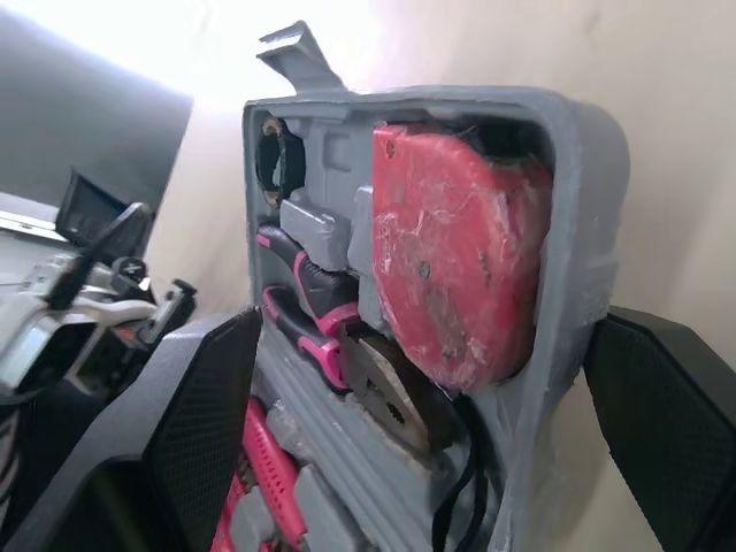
The camera sees the tape measure at (460, 265) at a depth of 3.5 inches.
From the lens, point (211, 337) is about 3.0 inches away.
The real-world distance between point (579, 274) and the tape measure at (460, 265) is approximately 0.9 inches.
The z-distance from the camera to point (389, 259) is 4.5 inches.
The estimated depth of point (369, 392) from the camera is 5.8 inches.
The image puts point (263, 168) at a depth of 8.1 inches.
The camera is separated from point (309, 430) by 7.9 inches.
Point (579, 274) appears at a camera distance of 3.0 inches.
